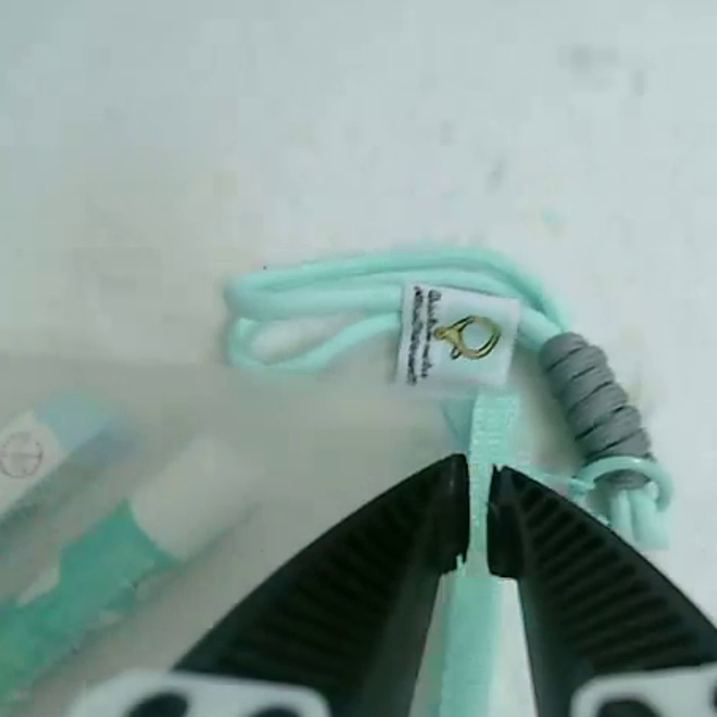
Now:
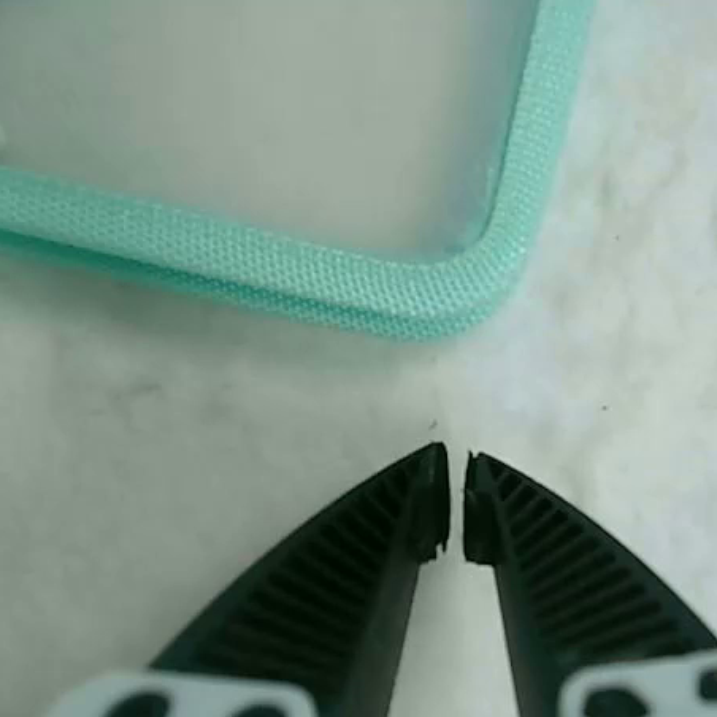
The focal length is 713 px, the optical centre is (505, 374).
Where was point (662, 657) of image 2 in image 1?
on the gripper
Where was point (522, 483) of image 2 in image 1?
on the gripper
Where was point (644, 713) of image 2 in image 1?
on the gripper
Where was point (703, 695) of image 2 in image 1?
on the gripper
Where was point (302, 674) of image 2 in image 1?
on the gripper
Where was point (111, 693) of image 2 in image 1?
on the gripper
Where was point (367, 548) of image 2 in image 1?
on the gripper
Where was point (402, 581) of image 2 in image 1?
on the gripper
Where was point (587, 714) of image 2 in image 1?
on the gripper
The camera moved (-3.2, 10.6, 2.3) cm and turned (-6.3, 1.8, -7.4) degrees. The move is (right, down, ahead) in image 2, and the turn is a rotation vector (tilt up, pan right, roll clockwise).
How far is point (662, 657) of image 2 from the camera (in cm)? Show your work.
Same point in image 1: it moves with the camera, so can't triangulate
Estimated depth ≈ 8.8 cm
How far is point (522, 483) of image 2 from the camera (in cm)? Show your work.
Same point in image 1: it moves with the camera, so can't triangulate
Estimated depth ≈ 12.4 cm
